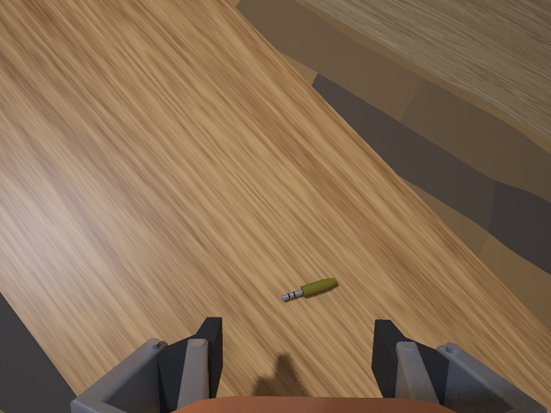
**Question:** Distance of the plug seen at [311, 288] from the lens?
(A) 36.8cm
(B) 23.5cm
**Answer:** (B)

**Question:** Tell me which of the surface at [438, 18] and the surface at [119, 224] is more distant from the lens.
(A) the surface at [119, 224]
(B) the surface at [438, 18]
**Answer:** (B)

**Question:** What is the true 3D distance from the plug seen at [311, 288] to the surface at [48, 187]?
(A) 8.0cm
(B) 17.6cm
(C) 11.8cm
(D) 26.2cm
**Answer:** (B)

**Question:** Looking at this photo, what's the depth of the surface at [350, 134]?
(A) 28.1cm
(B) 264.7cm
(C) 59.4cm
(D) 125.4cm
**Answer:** (A)

